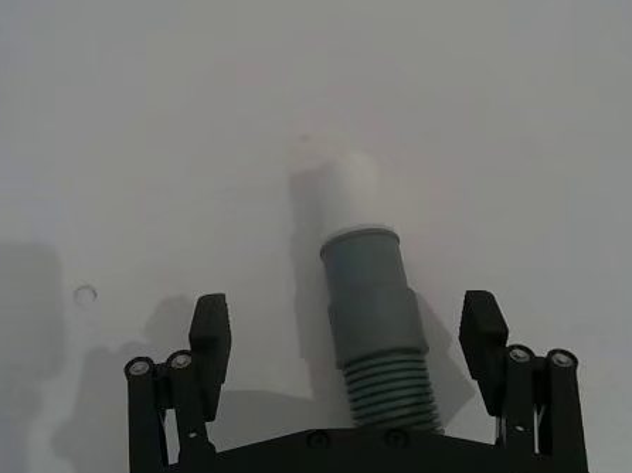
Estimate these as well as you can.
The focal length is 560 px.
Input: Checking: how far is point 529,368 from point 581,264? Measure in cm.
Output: That's roughly 6.6 cm.
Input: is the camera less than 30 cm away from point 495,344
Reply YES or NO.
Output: YES
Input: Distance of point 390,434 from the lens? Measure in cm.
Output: About 11.6 cm from the camera.
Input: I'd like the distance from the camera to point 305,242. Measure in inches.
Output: It's 7.6 in away.
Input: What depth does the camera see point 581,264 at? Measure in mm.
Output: Approximately 191 mm.
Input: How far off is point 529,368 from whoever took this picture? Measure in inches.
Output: Its depth is about 5.6 in.
